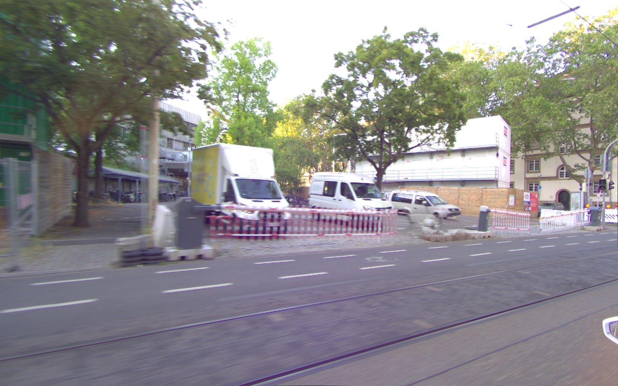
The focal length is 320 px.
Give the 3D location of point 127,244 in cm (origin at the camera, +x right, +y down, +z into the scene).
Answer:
(-402, 104, 691)

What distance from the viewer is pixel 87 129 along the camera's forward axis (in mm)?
10711

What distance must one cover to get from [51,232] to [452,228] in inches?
557

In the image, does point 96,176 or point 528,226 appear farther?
point 96,176

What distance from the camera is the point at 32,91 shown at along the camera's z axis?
12.3 meters

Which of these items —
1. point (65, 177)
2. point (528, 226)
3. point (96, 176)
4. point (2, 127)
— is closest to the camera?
point (2, 127)

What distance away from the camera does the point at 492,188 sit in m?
27.4

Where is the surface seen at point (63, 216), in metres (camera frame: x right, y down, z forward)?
(-9.64, 0.80, 12.30)

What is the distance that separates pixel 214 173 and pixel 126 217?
13.8 ft

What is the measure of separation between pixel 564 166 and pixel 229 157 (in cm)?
5070

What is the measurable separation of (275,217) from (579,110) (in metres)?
44.6

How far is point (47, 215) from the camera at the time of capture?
10358 mm

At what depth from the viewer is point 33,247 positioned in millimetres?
7525

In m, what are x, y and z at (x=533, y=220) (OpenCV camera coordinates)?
(13.73, 1.51, 19.58)

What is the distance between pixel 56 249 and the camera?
7475mm

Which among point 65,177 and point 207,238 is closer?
point 207,238

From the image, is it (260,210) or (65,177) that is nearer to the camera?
(260,210)

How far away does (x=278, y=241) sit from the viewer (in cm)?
939

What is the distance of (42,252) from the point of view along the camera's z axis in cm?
709

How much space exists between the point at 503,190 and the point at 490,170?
2744 millimetres

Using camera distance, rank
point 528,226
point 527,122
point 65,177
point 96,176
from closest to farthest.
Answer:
point 65,177
point 528,226
point 96,176
point 527,122

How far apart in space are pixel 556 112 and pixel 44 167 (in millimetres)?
37266

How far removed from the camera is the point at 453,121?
564 inches
